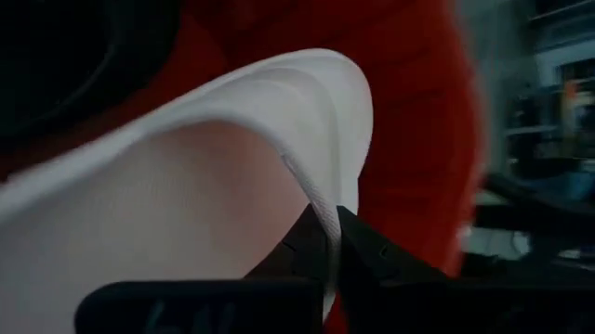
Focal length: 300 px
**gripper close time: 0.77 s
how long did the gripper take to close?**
0.77 s

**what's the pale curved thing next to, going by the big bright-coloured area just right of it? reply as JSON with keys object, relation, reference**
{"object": "pale curved thing", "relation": "next to", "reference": "red surface"}

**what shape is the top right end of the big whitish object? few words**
rounded, curved edge

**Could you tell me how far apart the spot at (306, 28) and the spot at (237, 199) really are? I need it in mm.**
141

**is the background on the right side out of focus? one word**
Yes

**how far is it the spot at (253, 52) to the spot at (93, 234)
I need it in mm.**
180

